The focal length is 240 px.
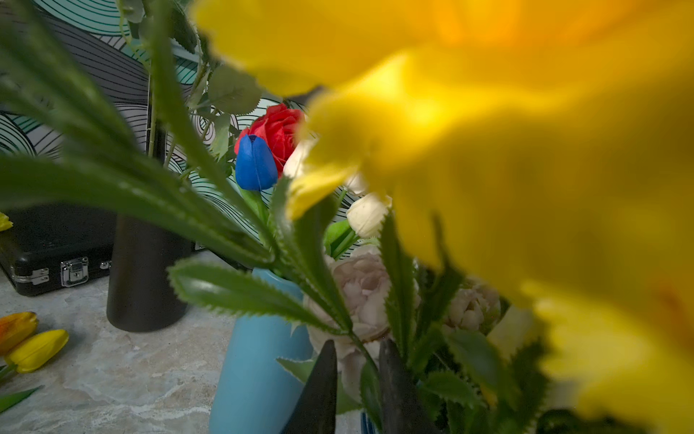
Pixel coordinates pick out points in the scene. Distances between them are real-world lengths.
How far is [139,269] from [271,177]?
0.28 m

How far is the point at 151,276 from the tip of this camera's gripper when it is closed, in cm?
37.7

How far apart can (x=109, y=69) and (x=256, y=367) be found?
692mm

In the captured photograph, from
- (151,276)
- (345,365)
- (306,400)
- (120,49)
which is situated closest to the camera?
(306,400)

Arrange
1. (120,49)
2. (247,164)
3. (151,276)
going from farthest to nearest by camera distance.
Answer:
(120,49)
(151,276)
(247,164)

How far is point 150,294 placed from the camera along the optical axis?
0.35 m

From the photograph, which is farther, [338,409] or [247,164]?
[247,164]

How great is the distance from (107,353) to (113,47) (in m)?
0.58

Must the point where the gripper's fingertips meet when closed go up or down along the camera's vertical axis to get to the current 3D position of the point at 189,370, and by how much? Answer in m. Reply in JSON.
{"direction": "down", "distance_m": 0.151}

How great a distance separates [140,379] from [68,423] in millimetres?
61

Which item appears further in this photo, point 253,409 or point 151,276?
point 151,276

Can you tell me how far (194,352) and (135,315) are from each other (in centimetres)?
9.6

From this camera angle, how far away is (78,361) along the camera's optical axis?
0.30 meters

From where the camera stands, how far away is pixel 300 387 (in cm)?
27.8

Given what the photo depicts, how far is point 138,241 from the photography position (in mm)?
324

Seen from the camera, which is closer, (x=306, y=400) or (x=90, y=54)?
(x=306, y=400)

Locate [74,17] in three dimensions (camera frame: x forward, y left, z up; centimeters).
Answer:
(46.9, 53.9, 35.4)

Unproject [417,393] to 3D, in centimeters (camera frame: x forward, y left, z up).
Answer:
(6.9, -1.8, -4.8)

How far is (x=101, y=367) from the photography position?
30.4 cm

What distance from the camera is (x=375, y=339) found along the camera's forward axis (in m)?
0.10

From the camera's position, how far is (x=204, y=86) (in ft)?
0.79

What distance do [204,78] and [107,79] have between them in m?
0.52

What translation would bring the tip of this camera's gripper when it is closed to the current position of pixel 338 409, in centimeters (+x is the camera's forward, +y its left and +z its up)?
(1.1, 0.7, -2.9)

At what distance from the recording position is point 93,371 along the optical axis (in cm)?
29.8

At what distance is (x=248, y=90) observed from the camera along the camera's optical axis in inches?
9.34

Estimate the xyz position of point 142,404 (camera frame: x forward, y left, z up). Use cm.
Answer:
(28.6, 24.9, -20.8)

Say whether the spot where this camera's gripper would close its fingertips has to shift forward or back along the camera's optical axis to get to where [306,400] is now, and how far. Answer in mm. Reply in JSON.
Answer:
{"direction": "back", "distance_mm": 29}
